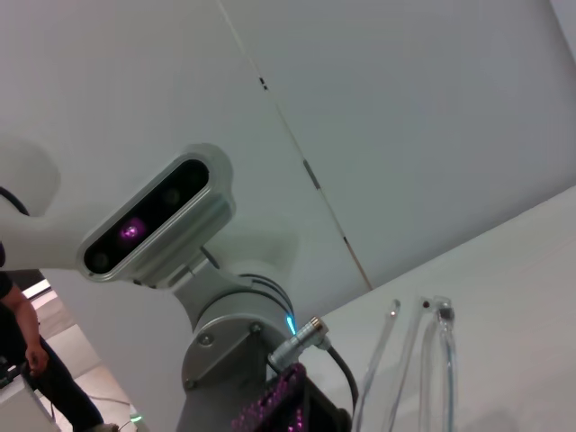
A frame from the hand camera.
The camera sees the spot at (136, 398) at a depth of 770 millimeters.
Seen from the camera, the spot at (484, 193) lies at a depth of 749 millimeters.
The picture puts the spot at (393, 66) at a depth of 698 millimeters.
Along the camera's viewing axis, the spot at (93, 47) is 659 millimeters out.
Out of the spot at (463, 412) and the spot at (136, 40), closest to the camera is the spot at (463, 412).
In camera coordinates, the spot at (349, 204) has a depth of 735 millimeters.
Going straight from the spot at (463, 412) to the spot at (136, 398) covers 495 millimeters.
